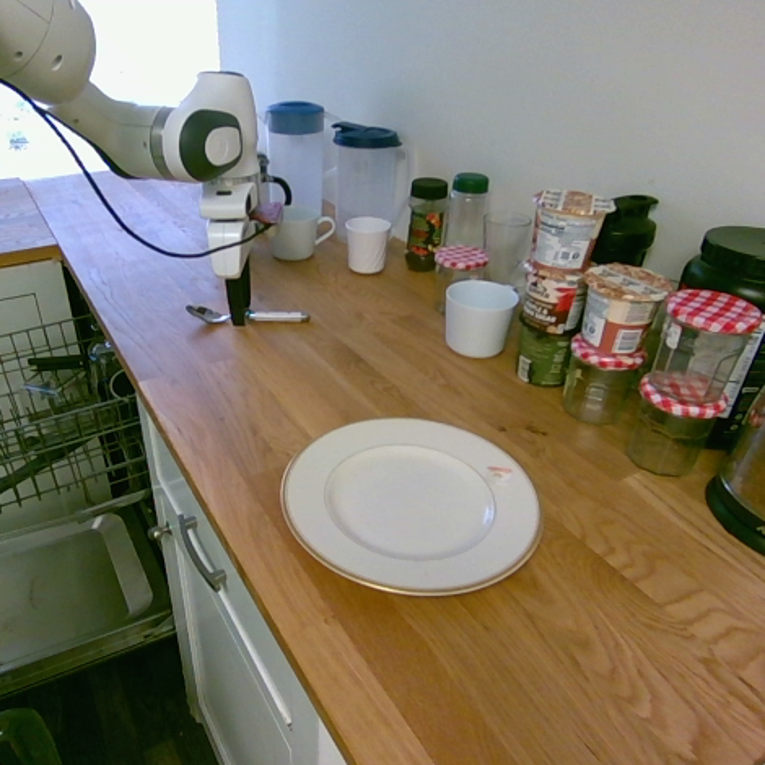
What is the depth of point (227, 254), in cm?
84.9
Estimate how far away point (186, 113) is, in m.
0.75
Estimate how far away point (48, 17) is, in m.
0.54
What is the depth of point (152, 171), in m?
0.80
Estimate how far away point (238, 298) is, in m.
0.93
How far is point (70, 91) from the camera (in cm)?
60.1
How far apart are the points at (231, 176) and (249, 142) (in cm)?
5.1
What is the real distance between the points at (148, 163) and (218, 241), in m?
0.13
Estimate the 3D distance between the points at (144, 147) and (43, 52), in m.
0.23
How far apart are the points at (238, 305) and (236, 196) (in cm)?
16.3
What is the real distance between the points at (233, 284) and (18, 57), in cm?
41.6
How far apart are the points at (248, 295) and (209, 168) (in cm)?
28.0
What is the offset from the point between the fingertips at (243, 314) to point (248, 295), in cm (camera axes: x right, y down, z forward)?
0.5, -3.5, 2.4
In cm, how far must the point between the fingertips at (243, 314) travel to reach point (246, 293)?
4.4
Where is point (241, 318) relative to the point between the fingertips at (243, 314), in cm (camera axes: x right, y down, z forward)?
0.3, 1.1, -4.9
